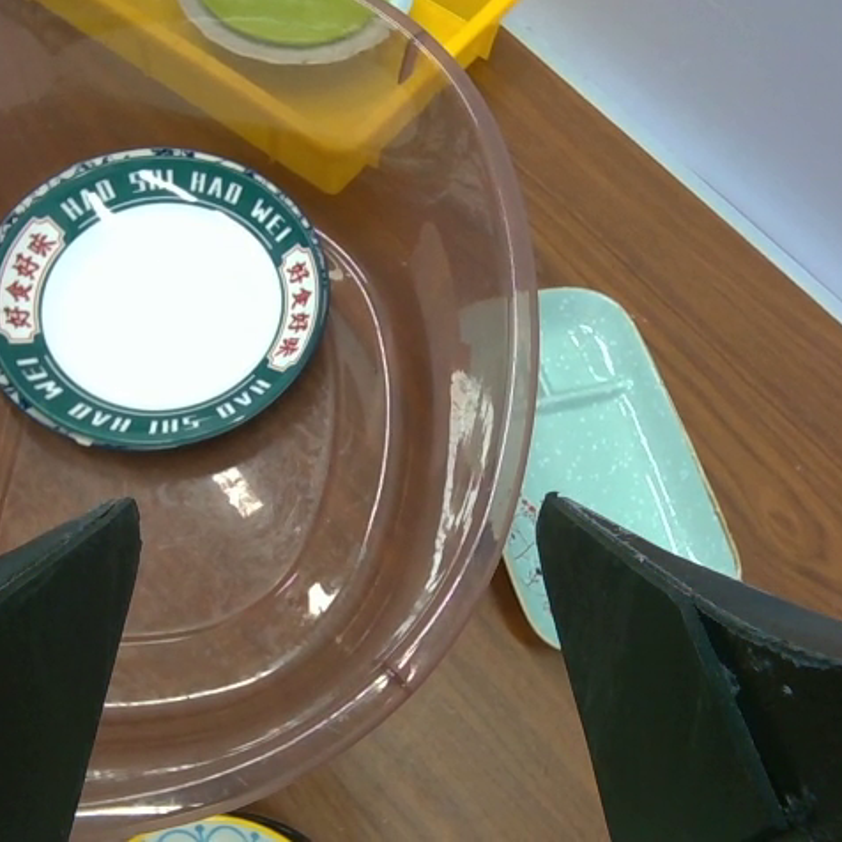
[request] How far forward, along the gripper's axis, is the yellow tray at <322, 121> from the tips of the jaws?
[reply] Estimated 33 centimetres.
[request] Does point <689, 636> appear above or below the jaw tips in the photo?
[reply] In the photo, point <689, 636> is below the jaw tips.
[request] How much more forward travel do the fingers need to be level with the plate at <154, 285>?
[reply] 27 centimetres in the pointing direction.
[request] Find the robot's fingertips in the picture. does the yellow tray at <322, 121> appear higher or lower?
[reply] In the picture, the yellow tray at <322, 121> appears higher than the robot's fingertips.
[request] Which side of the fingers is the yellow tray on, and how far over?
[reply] 1 centimetre left.
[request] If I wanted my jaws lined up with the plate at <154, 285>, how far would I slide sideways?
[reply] It comes to 12 centimetres left.
